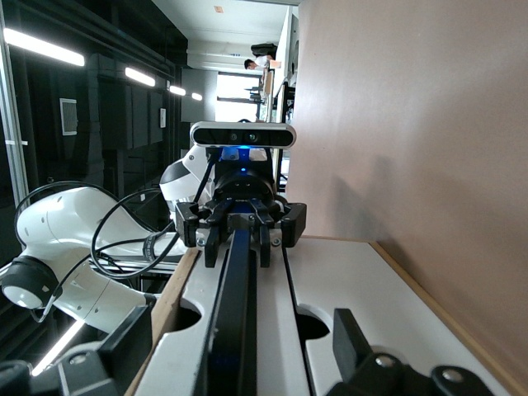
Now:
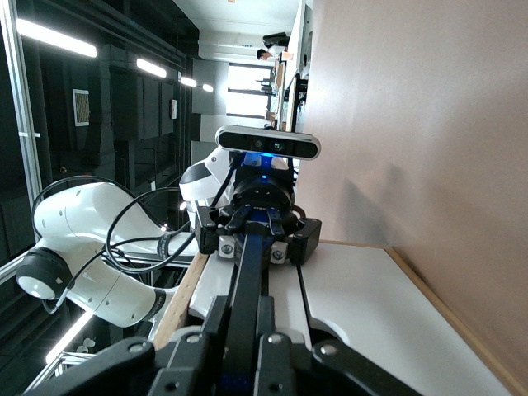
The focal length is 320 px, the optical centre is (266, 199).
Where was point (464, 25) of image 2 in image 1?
[435, 29]
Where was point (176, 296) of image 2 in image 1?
[168, 287]
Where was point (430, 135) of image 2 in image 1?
[408, 132]
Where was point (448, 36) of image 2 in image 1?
[421, 40]
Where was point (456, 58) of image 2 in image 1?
[429, 59]
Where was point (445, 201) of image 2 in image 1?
[422, 193]
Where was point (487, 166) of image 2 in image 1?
[458, 157]
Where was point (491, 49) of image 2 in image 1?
[458, 50]
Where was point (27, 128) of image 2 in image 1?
[14, 136]
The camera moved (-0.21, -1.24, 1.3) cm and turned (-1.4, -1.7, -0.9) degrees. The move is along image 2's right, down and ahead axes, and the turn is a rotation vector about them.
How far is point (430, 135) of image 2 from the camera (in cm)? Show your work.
Match in image 1: (408, 132)
Lens distortion: small
Corrected for the turn = (408, 132) rotated by (1.4, 1.7, 0.9) degrees = (421, 125)
Shift in y = 125 - 135 = -10 px
Pixels from centre = 125 - 199 = -74 px
Depth = (focal length * move down - pixels from centre * move ahead) / shift = (320 * (-1.24) - (-74) * 1.3) / (-10) = (-396.8 - (-96.2)) / (-10) = -300.6 / (-10) = 30.1 cm
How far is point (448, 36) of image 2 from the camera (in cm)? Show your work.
Match in image 1: (421, 40)
Lens distortion: small
Corrected for the turn = (421, 40) rotated by (1.4, 1.7, 0.9) degrees = (438, 30)
Shift in x = 438 - 448 = -10 px
Pixels from centre = 438 - 266 = 172 px
Depth = (focal length * move right - pixels from centre * move ahead) / shift = (320 * (-0.21) - 172 * 1.3) / (-10) = (-67.2 - 223.6) / (-10) = -290.8 / (-10) = 29.1 cm
